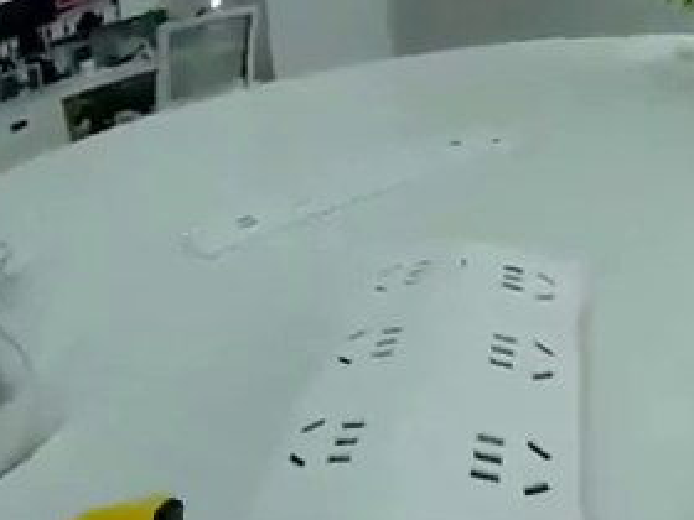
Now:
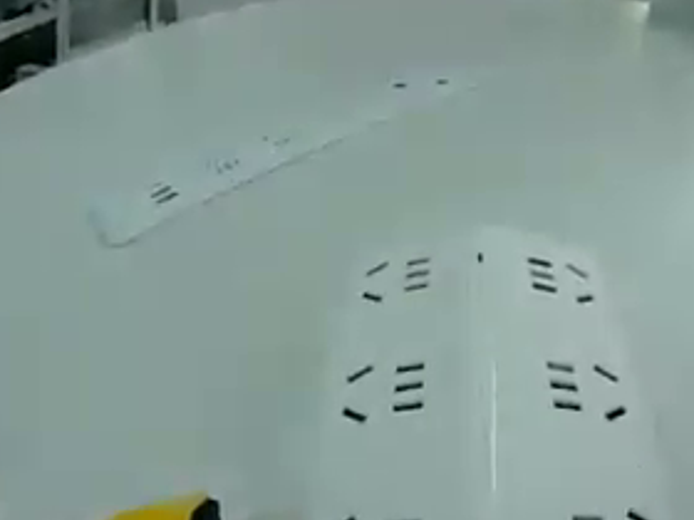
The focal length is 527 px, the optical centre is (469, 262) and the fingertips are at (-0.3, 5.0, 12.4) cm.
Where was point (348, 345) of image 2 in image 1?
[351, 319]
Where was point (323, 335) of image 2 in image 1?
[346, 326]
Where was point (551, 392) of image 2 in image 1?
[490, 353]
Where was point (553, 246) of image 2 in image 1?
[533, 260]
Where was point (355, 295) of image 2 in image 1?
[369, 287]
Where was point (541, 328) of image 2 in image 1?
[499, 313]
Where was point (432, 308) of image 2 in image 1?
[418, 295]
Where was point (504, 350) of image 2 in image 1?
[462, 323]
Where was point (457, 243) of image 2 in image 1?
[454, 252]
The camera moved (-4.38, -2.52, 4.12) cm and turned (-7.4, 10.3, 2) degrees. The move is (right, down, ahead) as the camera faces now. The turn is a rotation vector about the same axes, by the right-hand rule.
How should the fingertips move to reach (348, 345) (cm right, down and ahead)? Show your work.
Same point in image 1: (351, 319)
Lens distortion: small
With the camera's turn undone = (351, 319) rotated by (7.4, -10.3, -2) degrees = (248, 258)
Parallax in x = 248 − 348 = -100 px
Pixels from centre = 248 − 469 = -221 px
Depth = (focal length × move right − pixels from centre × move ahead) ÷ parallax = (527 × (-4.38) − (-221) × 4.12) ÷ (-100) = (-2308.26 − (-910.52)) ÷ (-100) = -1397.74 ÷ (-100) = 14.0 cm
Right of the camera = (x − centre x) × depth ÷ focal length = (348 − 469) × 14.0 ÷ 527 = -3.2 cm
Down from the camera = (y − centre y) × depth ÷ focal length = (345 − 262) × 14.0 ÷ 527 = 2.2 cm
Offset = (right, down, depth) − fingertips = (-3.2, 2.2, 14.0) − (-0.3, 5.0, 12.4) = (-2.9, -2.8, 1.6) cm
Is that point where the fingertips would close? no
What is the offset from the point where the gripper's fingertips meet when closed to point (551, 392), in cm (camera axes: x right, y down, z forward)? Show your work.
Same point in image 1: (490, 353)
Lens distortion: small
With the camera's turn undone = (490, 353) rotated by (7.4, -10.3, -2) degrees = (397, 285)
Parallax in x = 397 − 551 = -154 px
Pixels from centre = 397 − 469 = -72 px
Depth = (focal length × move right − pixels from centre × move ahead) ÷ parallax = (527 × (-4.38) − (-72) × 4.12) ÷ (-154) = (-2308.26 − (-296.64)) ÷ (-154) = -2011.62 ÷ (-154) = 13.1 cm
Right of the camera = (x − centre x) × depth ÷ focal length = (551 − 469) × 13.1 ÷ 527 = 2.0 cm
Down from the camera = (y − centre y) × depth ÷ focal length = (392 − 262) × 13.1 ÷ 527 = 3.2 cm
Offset = (right, down, depth) − fingertips = (2.0, 3.2, 13.1) − (-0.3, 5.0, 12.4) = (2.3, -1.8, 0.7) cm
Is that point where the fingertips would close? maybe
